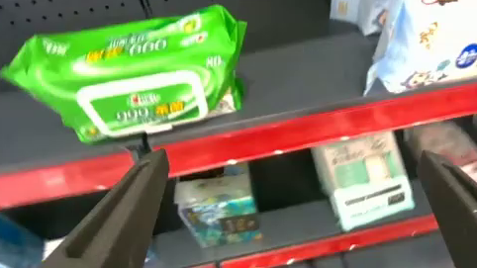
From end to end, how long is the green packet? No need to be exact.
Answer: 19 centimetres
What gripper opening do I need for the green packet? No need to be exact.
Answer: 11 centimetres
From where this photo was taken, how far away is the green packet? No need to be exact.
Answer: 30 centimetres
